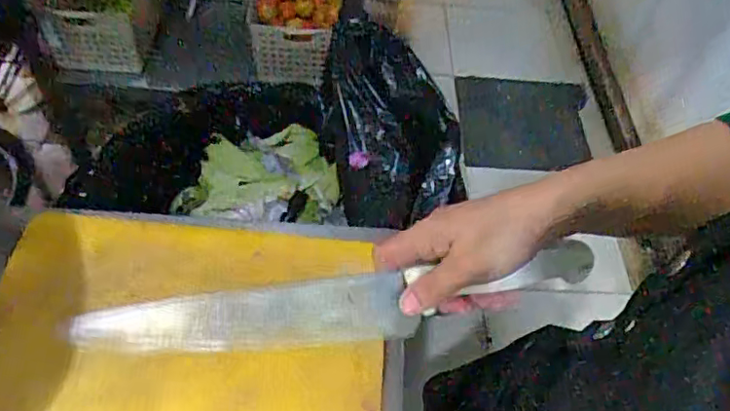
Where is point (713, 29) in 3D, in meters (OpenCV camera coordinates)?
(0.899, -0.452, 1.465)

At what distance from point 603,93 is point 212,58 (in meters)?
1.18

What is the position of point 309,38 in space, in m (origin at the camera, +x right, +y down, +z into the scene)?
(-0.103, -0.306, 1.043)

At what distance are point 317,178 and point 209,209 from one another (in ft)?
0.68

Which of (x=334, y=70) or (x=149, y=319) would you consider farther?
(x=334, y=70)

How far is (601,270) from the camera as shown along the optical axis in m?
0.41

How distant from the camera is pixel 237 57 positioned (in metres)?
1.07

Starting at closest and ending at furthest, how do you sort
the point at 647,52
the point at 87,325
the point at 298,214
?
the point at 87,325
the point at 298,214
the point at 647,52

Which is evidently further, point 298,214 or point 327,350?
point 298,214

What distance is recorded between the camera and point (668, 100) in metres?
1.54

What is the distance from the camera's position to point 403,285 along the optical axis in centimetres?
39.6

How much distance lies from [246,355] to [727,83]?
1.53 m

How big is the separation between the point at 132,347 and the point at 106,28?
810 millimetres

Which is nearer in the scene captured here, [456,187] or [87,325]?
[87,325]

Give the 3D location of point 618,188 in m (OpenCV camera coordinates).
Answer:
(0.160, -0.011, 0.358)

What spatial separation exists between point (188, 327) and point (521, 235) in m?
0.23

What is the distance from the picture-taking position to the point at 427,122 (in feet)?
3.34

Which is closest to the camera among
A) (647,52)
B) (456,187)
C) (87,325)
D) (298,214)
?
(87,325)

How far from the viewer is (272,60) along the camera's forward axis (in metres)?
1.08

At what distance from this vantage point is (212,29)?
1029 millimetres

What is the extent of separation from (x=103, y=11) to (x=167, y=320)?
81.9 cm

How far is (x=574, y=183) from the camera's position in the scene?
36.6cm

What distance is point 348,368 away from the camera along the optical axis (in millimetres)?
403
